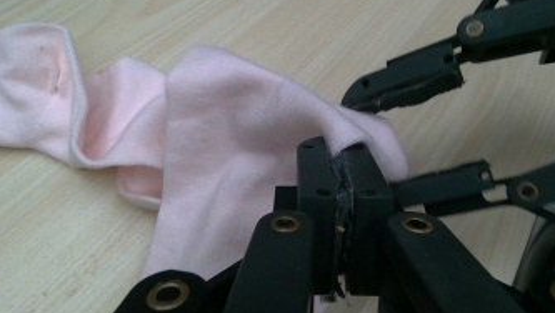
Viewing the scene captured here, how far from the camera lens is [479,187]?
0.100 m

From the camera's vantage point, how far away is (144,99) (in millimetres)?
176

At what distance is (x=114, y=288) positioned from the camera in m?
0.146

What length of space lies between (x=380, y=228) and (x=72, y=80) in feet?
0.474

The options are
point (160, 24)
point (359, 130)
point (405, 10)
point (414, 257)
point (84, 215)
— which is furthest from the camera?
point (405, 10)

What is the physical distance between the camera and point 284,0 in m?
0.236

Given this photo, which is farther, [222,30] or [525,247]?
[222,30]

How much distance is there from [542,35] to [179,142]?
0.115 metres

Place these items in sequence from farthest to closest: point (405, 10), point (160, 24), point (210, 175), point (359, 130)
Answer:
1. point (405, 10)
2. point (160, 24)
3. point (210, 175)
4. point (359, 130)

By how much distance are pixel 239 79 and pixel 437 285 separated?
0.074 metres

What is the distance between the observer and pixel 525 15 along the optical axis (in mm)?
98

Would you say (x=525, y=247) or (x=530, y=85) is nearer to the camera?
(x=525, y=247)

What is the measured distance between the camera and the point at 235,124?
11.6cm

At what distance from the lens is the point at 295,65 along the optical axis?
209 millimetres

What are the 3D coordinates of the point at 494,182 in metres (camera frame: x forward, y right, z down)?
(0.099, 0.061, 0.007)

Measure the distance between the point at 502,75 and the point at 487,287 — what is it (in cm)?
21.2

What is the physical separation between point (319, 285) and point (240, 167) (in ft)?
0.189

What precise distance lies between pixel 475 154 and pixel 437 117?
1.12 inches

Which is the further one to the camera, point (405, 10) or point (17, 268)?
point (405, 10)

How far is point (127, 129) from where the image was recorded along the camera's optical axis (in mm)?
150

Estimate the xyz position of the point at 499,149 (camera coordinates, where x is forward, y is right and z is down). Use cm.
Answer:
(19.2, 12.2, -0.4)

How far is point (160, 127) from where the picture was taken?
15.2 cm

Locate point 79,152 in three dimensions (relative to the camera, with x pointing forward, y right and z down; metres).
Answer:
(0.140, -0.074, -0.002)
